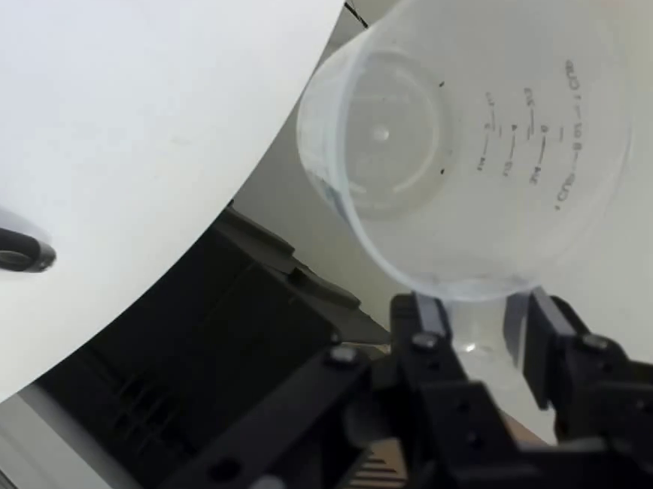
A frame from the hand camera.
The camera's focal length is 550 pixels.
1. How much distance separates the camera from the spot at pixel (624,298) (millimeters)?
Approx. 909 millimeters.
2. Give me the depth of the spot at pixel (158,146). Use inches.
Approx. 19.1 inches.
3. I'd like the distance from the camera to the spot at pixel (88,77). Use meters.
Approx. 0.396 meters.
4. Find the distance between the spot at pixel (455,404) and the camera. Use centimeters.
Approx. 9.6 centimeters.
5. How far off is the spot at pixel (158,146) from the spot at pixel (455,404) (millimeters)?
Approx. 438 millimeters.
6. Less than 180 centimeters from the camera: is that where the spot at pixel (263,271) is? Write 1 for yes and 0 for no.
1
